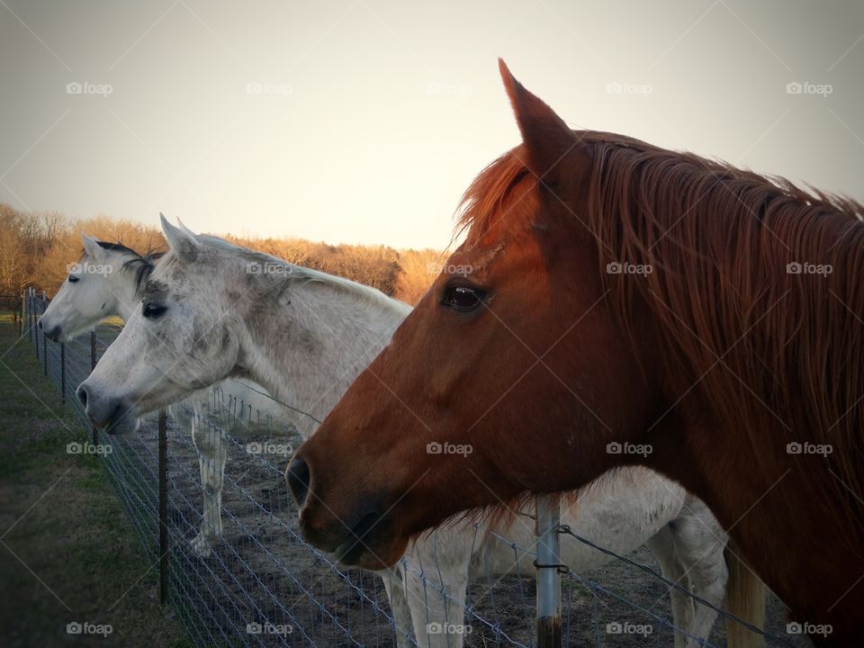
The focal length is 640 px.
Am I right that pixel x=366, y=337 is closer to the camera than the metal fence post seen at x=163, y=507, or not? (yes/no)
Yes
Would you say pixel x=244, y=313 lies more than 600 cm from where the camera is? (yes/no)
No
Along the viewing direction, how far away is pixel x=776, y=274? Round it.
154 cm
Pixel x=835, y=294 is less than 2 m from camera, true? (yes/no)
Yes
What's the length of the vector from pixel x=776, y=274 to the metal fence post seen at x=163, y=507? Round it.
378 cm
